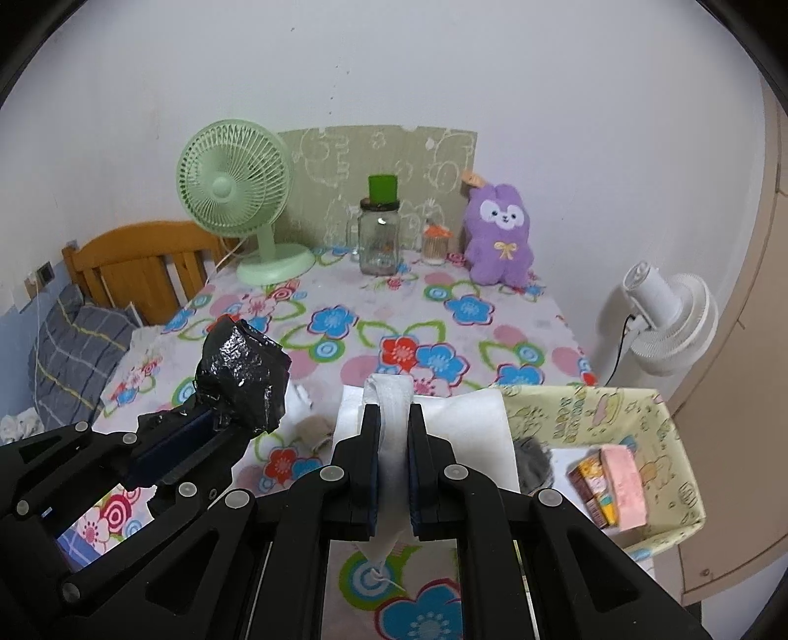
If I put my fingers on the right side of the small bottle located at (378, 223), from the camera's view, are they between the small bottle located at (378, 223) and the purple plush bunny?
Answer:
Yes
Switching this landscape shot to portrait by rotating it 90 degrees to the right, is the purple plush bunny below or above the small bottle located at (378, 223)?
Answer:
Below
